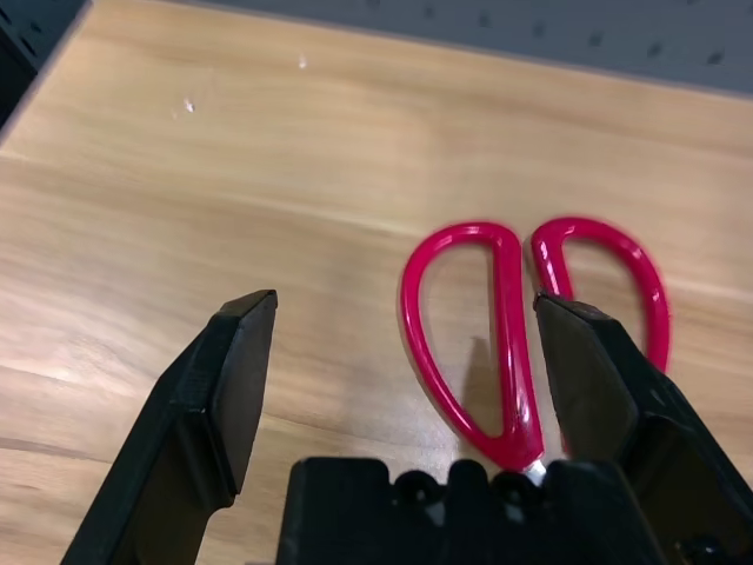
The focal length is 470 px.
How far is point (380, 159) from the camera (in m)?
0.182
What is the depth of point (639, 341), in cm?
15.3
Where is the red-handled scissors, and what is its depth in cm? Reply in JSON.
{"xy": [515, 450], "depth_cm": 13.4}
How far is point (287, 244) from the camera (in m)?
0.167
